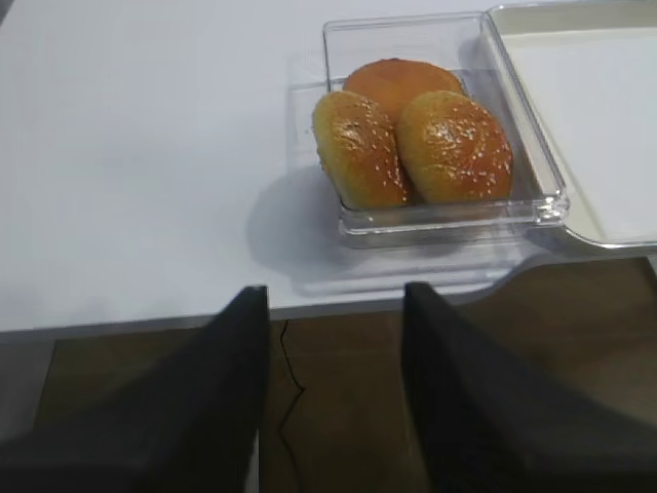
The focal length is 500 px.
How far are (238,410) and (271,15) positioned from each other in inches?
18.70

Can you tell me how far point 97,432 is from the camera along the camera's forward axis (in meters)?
0.060

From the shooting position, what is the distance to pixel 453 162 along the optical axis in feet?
0.989

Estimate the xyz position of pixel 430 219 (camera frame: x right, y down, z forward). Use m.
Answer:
(0.059, -0.002, 0.294)

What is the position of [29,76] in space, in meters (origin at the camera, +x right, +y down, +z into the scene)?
(-0.270, -0.132, 0.457)

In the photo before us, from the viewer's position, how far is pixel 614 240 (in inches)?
12.79

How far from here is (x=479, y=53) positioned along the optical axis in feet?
1.389

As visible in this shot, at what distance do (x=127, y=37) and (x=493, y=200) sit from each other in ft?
1.258

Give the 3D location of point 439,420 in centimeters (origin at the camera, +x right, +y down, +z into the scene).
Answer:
(1.9, 3.4, 8.8)

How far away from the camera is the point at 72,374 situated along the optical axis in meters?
1.115

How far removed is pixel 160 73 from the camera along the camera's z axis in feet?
1.486

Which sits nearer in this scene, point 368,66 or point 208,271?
point 208,271

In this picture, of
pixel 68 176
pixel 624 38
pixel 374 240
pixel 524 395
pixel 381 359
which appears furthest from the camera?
pixel 381 359

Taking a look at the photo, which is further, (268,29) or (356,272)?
(268,29)

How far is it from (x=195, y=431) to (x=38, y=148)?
1.350ft

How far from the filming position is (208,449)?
2.75 inches

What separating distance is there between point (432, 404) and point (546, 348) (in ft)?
3.806

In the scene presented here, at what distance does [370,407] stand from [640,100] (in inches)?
32.30

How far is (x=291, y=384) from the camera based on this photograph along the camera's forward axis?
1086 millimetres

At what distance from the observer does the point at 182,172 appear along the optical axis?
1.258 ft

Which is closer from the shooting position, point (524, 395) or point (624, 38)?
point (524, 395)

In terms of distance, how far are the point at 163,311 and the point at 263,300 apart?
8.92 inches

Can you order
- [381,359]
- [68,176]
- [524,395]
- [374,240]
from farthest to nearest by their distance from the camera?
[381,359] > [68,176] > [374,240] > [524,395]
